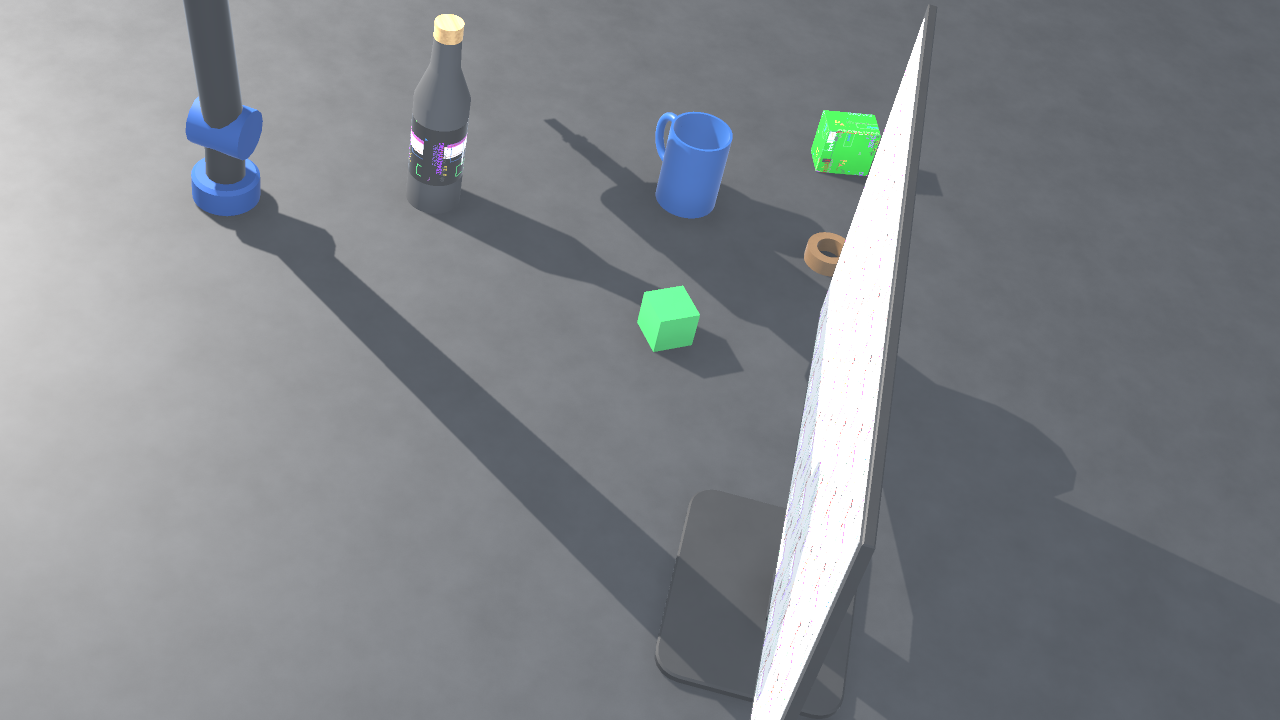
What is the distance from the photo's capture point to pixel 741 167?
1.866m

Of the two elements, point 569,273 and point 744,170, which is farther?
point 744,170

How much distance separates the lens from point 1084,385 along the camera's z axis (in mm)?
1701

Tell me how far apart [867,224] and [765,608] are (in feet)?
1.182

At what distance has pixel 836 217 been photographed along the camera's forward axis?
1.830m

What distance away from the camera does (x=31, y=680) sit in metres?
1.247

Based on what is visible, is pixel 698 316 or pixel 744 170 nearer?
pixel 698 316

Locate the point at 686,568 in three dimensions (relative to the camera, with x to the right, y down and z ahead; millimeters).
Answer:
(43, 191, 1423)

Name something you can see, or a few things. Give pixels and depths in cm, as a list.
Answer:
- bottle [439, 124]: 162.7 cm

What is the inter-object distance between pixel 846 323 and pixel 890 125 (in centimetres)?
19.3

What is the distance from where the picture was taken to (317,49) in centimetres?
188.6

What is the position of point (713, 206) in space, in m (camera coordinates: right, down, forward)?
(0.085, -0.178, 1.797)

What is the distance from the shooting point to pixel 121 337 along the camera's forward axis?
1.514 m

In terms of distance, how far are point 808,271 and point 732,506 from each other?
1.234 ft

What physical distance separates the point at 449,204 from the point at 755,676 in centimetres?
65.4

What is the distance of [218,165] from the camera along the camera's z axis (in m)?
1.621

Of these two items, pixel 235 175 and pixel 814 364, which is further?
pixel 235 175

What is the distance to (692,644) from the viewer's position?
1.367 meters
